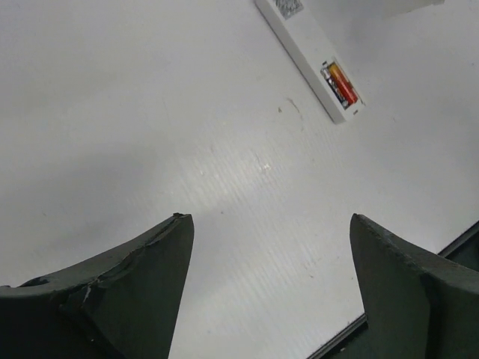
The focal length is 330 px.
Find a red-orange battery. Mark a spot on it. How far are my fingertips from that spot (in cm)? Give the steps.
Where the fingertips would meet: at (270, 223), depth ≈ 14.9 cm
Red-orange battery: at (345, 87), depth ≈ 32.7 cm
Forward = object depth - fingertip depth = 32.7 - 14.9 = 17.8 cm
Right of the fingertips ≈ 7.3 cm
Down from the fingertips ≈ -11.4 cm
Total distance = √(forward² + right² + down²) = √(17.8² + 7.3² + (-11.4)²) = 22.4 cm
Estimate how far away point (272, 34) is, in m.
0.320
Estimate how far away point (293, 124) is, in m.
0.326
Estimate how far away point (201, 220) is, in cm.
29.2
